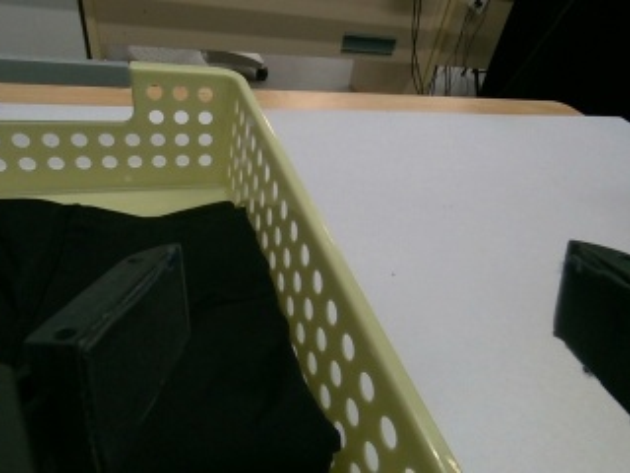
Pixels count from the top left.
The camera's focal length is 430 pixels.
Report the depth value at the black cloth @ [56, 257]. Answer in inches. Roughly is fine. Return JSON.
Answer:
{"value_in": 8}
Camera distance of the basket wall @ [302, 267] (inches)? Roughly is fine. Return JSON.
Answer:
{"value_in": 7}
hey which is further back, pixel [67, 30] or pixel [270, 408]
Return JSON.
Answer:
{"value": "pixel [67, 30]"}
Camera-to-pixel [296, 203] range (inches)? Roughly is fine. Return JSON.
Answer:
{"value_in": 7}
Which is nearer in depth, pixel [619, 306] or pixel [392, 274]? Return JSON.
Answer:
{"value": "pixel [619, 306]"}
